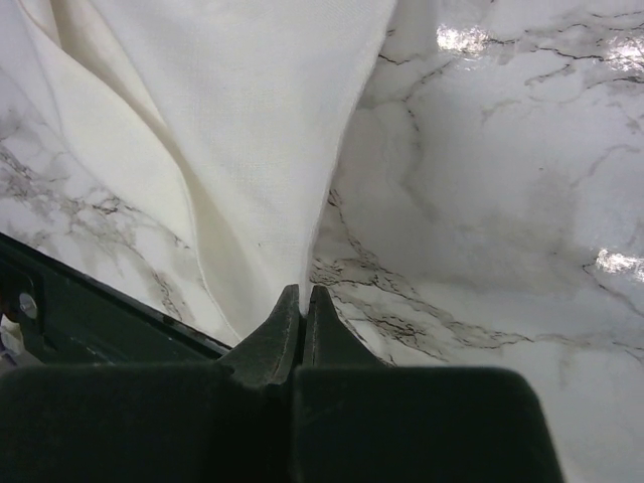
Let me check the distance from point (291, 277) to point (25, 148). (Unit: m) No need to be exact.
0.27
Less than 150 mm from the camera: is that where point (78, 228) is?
no
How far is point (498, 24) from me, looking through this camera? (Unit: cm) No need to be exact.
15
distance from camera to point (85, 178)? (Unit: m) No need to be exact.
0.30
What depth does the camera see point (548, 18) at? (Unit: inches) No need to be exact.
6
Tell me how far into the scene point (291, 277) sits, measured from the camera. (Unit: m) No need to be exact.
0.23
